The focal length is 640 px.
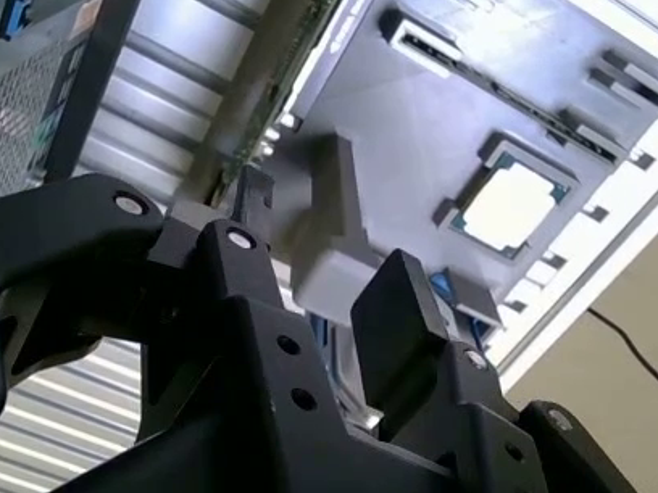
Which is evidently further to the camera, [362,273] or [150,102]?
[150,102]

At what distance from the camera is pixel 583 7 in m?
0.334

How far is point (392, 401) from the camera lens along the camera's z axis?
129 mm

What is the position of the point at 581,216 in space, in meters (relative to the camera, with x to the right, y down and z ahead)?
(0.154, -0.018, 0.396)

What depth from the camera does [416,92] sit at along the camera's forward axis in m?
0.348

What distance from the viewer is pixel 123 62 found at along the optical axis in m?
0.339

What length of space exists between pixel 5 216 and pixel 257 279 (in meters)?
0.039

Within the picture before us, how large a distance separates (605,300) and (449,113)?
1.222m

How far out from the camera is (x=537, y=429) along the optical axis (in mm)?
112

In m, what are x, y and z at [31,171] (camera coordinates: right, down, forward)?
(-0.153, -0.039, 0.322)

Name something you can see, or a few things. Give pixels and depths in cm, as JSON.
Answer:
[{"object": "processor chip", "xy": [512, 205], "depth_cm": 36.7}]

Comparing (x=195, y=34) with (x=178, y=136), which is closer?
(x=195, y=34)

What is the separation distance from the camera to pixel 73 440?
0.487 metres

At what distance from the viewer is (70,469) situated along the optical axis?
502 mm

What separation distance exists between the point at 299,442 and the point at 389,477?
0.017m

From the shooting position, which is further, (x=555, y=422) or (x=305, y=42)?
(x=305, y=42)

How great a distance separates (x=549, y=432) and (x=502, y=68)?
10.65 inches

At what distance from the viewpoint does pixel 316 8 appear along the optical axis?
0.274 meters
